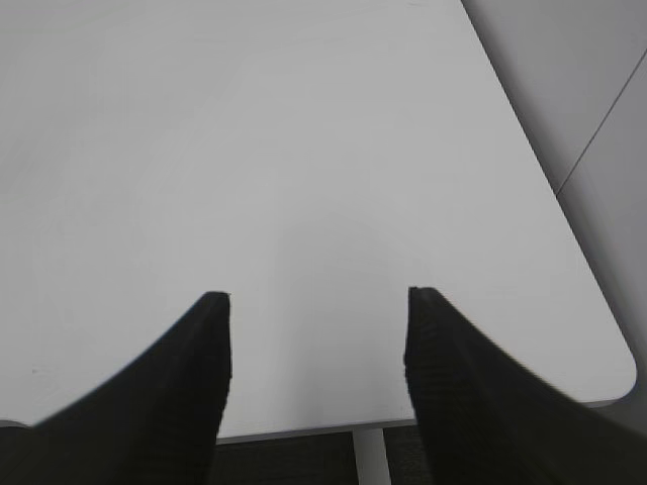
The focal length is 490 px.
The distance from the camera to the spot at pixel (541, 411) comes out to 7 centimeters.
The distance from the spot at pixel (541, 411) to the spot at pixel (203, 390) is 6 centimeters.
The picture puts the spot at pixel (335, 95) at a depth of 55 centimeters.
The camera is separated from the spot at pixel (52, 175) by 47 centimeters.
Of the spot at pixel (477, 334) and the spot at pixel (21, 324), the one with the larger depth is the spot at pixel (21, 324).
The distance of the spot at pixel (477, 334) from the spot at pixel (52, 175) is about 47 centimeters.
